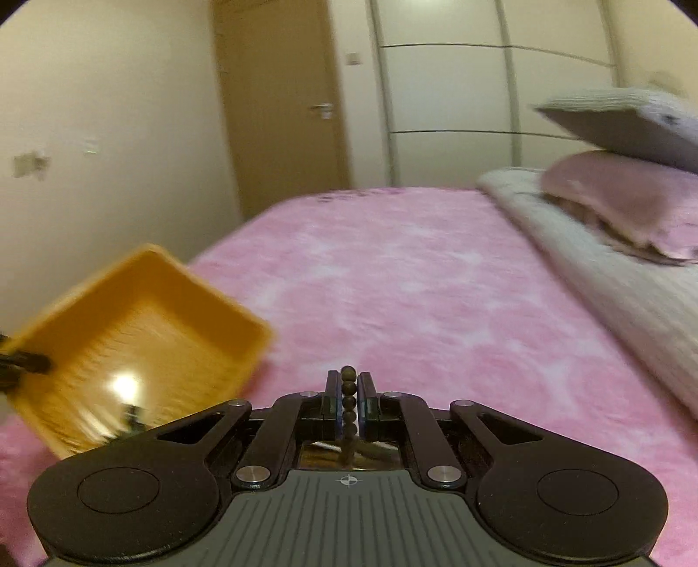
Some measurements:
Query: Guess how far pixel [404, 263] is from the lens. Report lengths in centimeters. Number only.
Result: 61
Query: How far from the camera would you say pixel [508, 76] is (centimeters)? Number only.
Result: 155
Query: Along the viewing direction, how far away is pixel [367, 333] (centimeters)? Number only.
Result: 42
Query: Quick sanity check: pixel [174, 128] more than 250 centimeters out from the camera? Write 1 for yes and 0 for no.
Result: 0
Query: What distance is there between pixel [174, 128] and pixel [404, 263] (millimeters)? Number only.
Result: 1735
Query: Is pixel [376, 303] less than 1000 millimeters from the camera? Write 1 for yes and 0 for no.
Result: 1
